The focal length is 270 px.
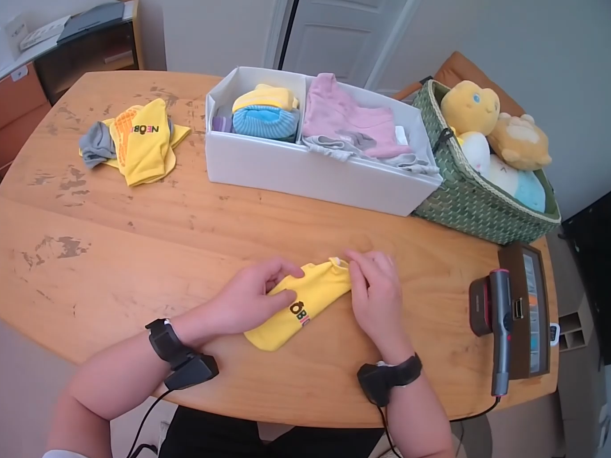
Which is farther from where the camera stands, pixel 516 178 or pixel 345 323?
pixel 516 178

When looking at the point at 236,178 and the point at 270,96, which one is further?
the point at 236,178

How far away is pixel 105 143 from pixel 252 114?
1.020 feet

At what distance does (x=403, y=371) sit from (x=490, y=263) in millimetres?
396

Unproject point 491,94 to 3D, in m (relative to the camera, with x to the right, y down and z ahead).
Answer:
(0.419, -0.309, 0.458)

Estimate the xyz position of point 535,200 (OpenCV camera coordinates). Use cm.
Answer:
(54.0, -7.7, 47.1)

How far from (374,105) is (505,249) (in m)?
0.471

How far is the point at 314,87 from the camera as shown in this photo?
45.2cm

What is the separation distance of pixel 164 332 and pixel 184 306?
8.6cm

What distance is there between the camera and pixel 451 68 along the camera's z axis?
1238 mm

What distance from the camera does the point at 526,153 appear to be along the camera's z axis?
432mm

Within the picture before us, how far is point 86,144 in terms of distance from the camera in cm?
37.9

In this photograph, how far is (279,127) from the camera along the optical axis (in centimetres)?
35.6

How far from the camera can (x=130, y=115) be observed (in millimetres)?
435

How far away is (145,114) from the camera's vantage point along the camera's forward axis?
42.6cm

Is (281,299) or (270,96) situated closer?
(281,299)

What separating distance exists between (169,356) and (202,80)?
0.621m

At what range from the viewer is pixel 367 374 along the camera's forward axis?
32.9cm

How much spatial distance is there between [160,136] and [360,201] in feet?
1.243

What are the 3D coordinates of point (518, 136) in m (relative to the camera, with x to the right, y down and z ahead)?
(0.481, -0.216, 0.453)

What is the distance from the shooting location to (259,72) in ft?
1.499

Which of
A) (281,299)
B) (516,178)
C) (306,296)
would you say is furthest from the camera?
(516,178)

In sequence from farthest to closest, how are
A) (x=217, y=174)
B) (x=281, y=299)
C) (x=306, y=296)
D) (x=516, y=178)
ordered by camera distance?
(x=516, y=178)
(x=217, y=174)
(x=306, y=296)
(x=281, y=299)
